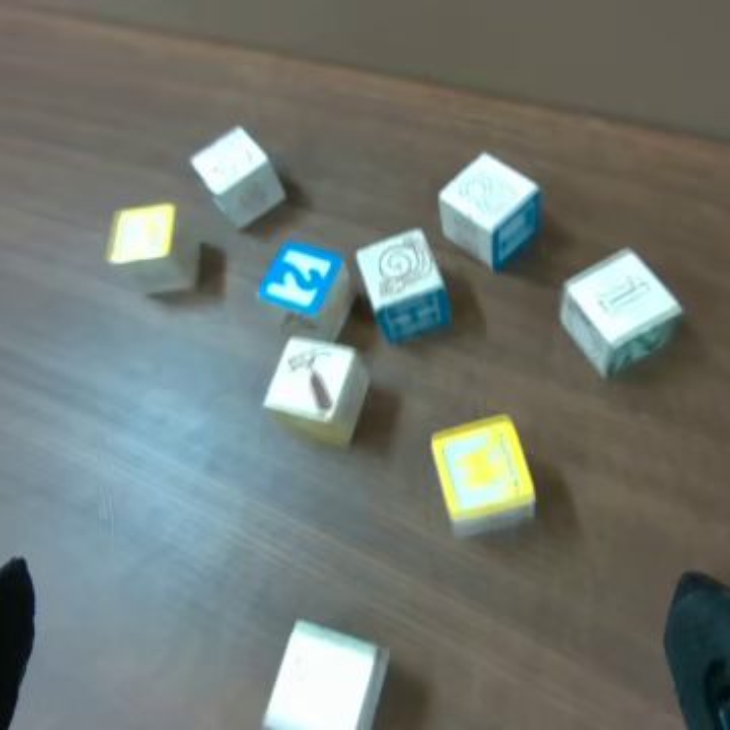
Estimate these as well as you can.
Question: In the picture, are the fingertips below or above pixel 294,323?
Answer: The fingertips appear below pixel 294,323 in the picture.

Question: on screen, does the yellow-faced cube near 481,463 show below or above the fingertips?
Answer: In the shot, the yellow-faced cube near 481,463 is above the fingertips.

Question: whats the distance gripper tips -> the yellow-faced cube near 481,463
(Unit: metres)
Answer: I'd put it at 0.143 metres.

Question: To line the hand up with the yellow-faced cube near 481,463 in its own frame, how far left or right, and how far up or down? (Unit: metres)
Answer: It's 0.045 metres to the right and 0.056 metres down in the gripper's frame.

